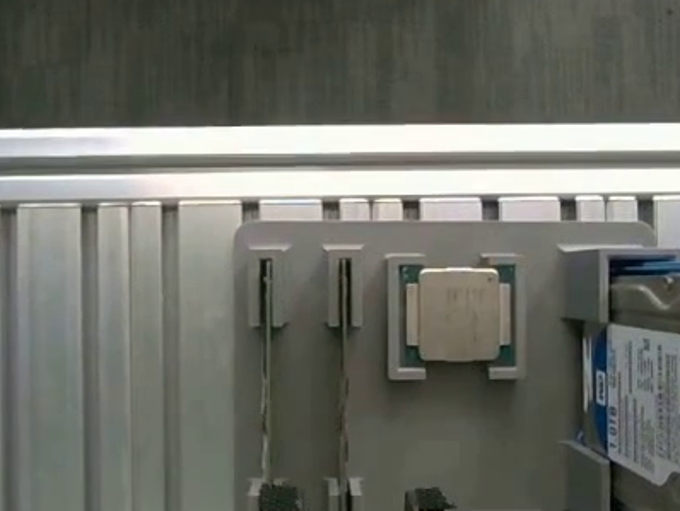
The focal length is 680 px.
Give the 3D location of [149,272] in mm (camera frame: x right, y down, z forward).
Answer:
(-94, 8, 329)

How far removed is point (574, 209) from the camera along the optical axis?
0.345 meters

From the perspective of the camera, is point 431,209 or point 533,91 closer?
point 431,209

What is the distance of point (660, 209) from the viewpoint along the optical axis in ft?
1.132

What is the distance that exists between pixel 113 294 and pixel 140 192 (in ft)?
0.172

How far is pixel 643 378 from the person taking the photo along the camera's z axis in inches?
10.63

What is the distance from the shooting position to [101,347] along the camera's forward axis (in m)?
0.327

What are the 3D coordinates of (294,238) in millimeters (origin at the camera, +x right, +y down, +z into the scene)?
(-22, -8, 327)

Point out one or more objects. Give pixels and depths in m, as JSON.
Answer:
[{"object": "gray holder", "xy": [477, 438], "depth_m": 0.328}, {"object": "ram", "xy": [344, 387], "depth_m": 0.318}, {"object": "CPU", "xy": [458, 317], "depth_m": 0.316}]

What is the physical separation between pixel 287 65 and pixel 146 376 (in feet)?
3.066

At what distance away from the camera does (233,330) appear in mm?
327

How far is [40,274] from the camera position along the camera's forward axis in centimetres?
32.6

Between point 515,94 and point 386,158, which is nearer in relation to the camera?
point 386,158

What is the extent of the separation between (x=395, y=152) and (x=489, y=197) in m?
0.052

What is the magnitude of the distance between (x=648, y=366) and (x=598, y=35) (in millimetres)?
1112

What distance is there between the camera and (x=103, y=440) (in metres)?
0.325

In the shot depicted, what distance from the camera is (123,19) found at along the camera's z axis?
1156 millimetres

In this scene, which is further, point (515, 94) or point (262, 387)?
point (515, 94)
